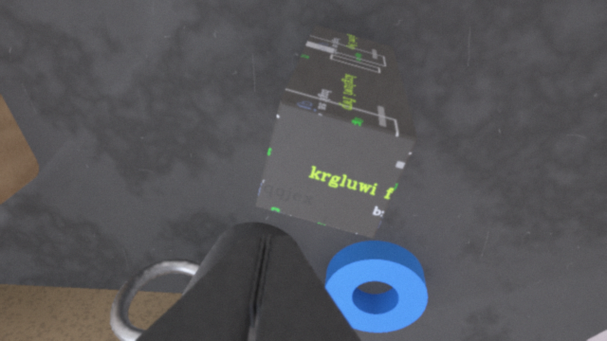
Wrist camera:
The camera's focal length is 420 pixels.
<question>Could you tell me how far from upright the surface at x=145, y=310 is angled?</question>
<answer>Around 0 deg.</answer>
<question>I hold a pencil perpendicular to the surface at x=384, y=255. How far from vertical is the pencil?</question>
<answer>Around 89 deg.</answer>
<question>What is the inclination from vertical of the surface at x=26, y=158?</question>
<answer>Around 0 deg.</answer>
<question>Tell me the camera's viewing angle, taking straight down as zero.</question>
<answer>Around 31 deg.</answer>
